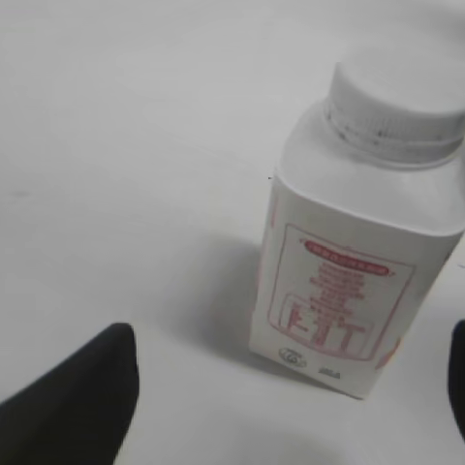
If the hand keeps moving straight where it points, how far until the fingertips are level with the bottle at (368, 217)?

0.5 in from the fingertips.

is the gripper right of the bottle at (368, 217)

No

